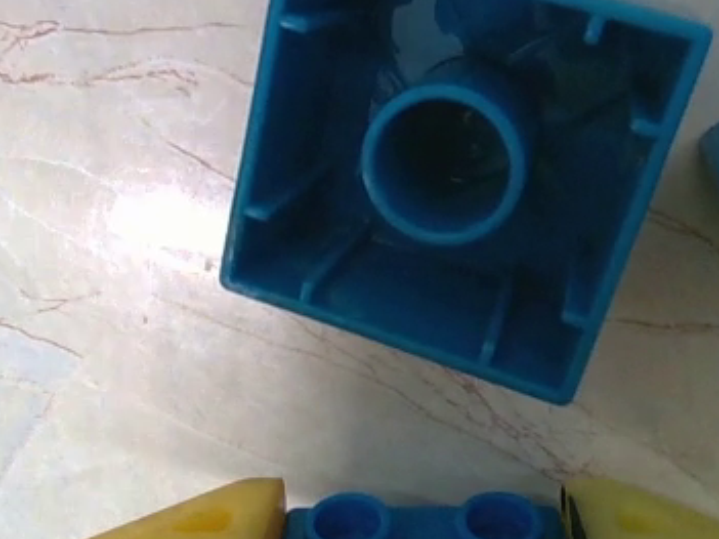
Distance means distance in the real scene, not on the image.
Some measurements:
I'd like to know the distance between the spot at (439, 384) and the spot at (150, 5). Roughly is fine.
About 54 millimeters, straight-line.

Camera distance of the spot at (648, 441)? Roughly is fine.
About 90 millimeters from the camera.

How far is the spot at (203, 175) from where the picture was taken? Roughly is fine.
Close to 94 millimeters.

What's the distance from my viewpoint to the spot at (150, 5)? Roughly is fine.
That's 88 millimeters.

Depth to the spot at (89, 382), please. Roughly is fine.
Close to 111 millimeters.

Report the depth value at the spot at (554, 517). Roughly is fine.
89 millimeters or so.

